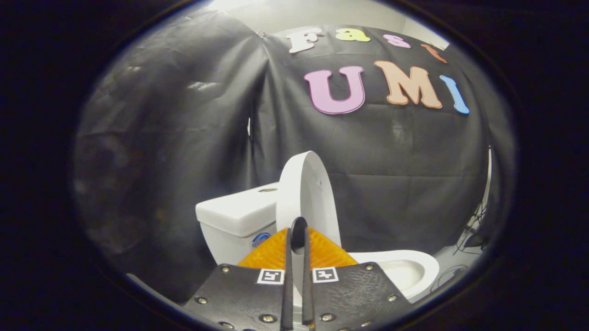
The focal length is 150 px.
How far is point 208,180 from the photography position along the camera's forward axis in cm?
48.0

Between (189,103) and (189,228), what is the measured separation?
1.789 ft

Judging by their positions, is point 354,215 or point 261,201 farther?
point 354,215

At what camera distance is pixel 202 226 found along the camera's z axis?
0.207 metres

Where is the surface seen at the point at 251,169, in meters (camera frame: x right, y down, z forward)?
(-0.214, -0.010, 0.649)

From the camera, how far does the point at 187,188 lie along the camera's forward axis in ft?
1.368

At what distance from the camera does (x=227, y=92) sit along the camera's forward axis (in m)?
0.514

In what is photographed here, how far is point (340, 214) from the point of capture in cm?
69.5

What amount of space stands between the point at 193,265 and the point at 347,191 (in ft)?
2.610

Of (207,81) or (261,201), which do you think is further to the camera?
(207,81)

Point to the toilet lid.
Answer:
(305, 193)

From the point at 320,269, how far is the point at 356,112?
0.711 m

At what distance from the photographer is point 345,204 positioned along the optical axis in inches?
26.83

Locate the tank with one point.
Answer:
(237, 214)

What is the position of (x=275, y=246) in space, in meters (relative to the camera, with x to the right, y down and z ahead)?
(-0.018, 0.066, 0.102)

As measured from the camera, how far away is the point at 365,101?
58.9 centimetres

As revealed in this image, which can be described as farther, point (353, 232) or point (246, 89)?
point (353, 232)

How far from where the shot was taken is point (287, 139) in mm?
728

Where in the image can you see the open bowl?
[405,269]

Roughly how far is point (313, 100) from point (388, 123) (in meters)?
0.388
